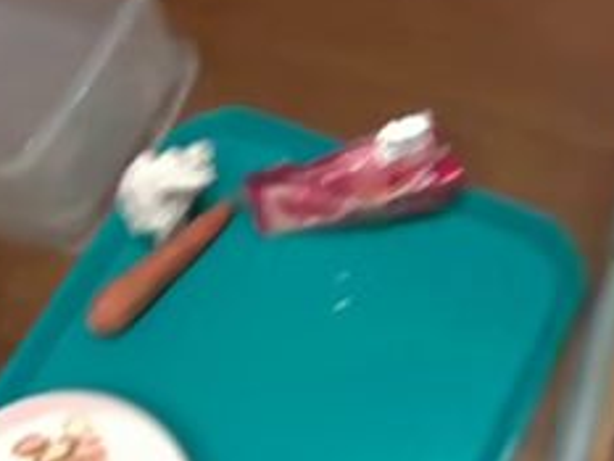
- I need to know which is nearer the camera, pixel x=162, y=288 or pixel x=196, y=25.
= pixel x=162, y=288
- I need to know which is nearer the camera, pixel x=552, y=380 or pixel x=591, y=169.
= pixel x=552, y=380
- depth from camera for pixel x=193, y=159
Give it in mm. Leave out the unit.
= 560
- From the camera, how far is pixel x=378, y=246 (mm)? Leave out the unit.
= 550
- Is pixel x=217, y=133 in excess of 320 mm from the lens?
= Yep
